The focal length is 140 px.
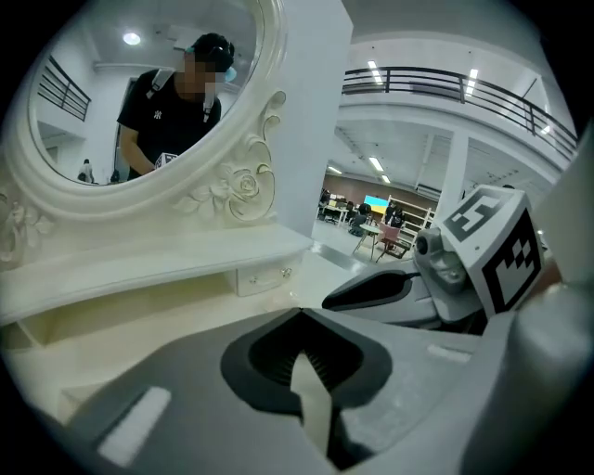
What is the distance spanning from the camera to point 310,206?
0.56 metres

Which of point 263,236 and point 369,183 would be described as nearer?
point 263,236

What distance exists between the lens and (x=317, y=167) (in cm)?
50.5

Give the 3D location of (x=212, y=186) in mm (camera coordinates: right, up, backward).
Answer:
(-159, 98, -227)

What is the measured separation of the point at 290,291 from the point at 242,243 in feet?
0.45

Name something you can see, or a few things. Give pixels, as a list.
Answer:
- oval mirror (138, 92)

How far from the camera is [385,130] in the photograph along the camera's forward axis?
1.88 m

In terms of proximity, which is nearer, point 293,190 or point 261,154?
point 261,154

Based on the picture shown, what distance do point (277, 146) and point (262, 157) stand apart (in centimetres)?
7.2

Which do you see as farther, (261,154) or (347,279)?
(347,279)

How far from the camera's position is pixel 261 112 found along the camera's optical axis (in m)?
0.22

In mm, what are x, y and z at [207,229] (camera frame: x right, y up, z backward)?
(-181, 18, -251)

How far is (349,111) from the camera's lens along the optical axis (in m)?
1.78

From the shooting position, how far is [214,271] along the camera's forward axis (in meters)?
0.17

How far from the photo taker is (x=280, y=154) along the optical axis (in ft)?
1.10

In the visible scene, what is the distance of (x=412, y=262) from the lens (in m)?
0.13

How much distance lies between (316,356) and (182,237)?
0.886ft

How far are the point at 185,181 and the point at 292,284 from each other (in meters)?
0.28
